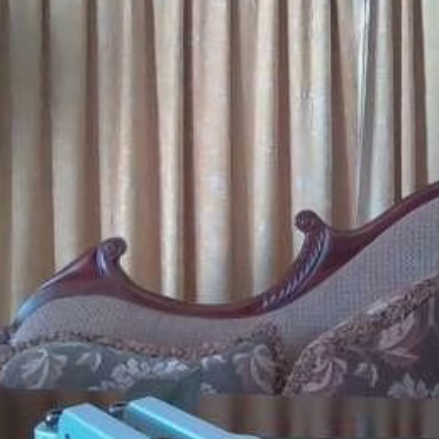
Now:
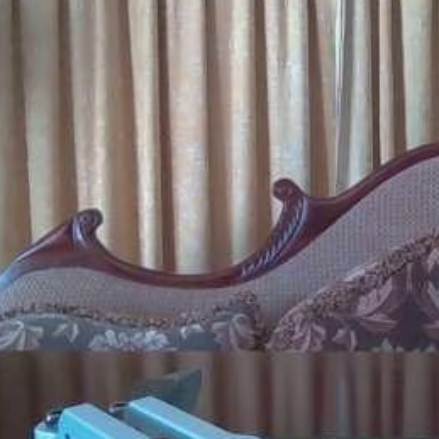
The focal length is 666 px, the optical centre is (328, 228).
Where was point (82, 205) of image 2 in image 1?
[105, 233]
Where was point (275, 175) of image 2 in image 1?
[297, 206]
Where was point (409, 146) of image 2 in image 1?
[430, 179]
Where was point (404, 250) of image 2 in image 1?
[426, 283]
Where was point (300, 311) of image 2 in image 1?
[322, 343]
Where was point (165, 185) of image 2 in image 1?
[187, 213]
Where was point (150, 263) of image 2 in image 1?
[172, 292]
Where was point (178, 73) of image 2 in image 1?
[203, 103]
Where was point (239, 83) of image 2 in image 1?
[263, 114]
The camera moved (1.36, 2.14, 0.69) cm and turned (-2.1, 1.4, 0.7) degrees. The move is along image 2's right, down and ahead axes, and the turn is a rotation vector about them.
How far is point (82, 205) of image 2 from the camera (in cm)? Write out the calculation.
Same point in image 1: (105, 233)
Lens distortion: small
Without the rotation = (105, 233) rotated by (2.1, -1.4, -0.7) degrees = (87, 211)
Parallax in y = 211 − 205 = 6 px, too small to triangulate
Estimated depth ≈ 240.6 cm
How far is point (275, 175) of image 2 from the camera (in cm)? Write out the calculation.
Same point in image 1: (297, 206)
Lens distortion: small
Without the rotation = (297, 206) rotated by (2.1, -1.4, -0.7) degrees = (280, 182)
Parallax in y = 182 − 175 = 7 px, too small to triangulate
Estimated depth ≈ 235.1 cm
